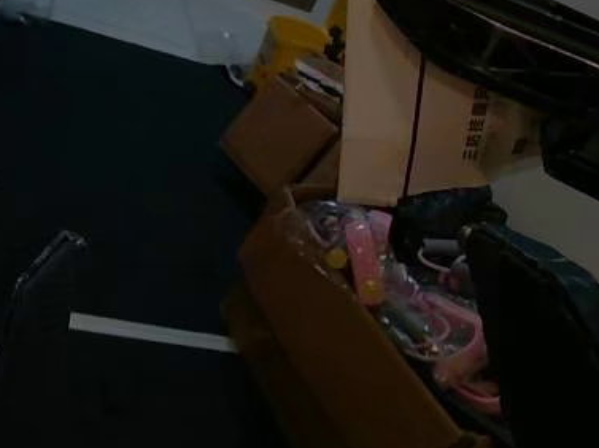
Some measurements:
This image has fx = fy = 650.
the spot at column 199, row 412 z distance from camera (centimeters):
107.1
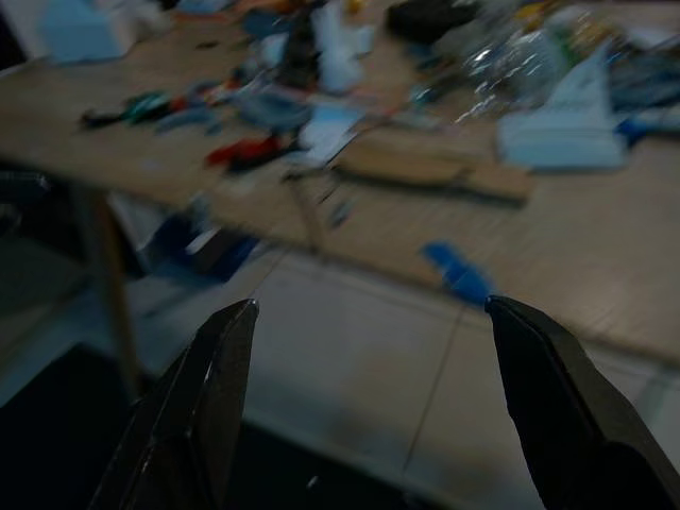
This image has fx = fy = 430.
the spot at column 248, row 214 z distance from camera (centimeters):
33.4
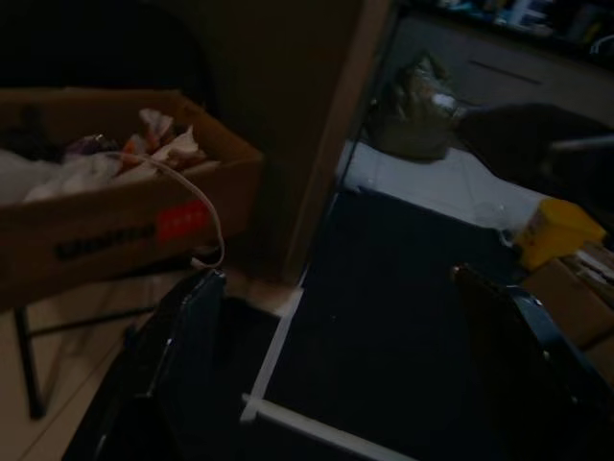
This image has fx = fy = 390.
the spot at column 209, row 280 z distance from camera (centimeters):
11.1
